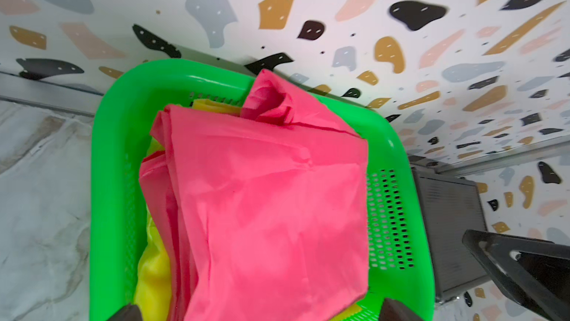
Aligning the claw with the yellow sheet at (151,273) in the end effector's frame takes 8.5 centimeters to the left and 6.4 centimeters down.
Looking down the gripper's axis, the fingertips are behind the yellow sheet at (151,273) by 7.6 centimeters.
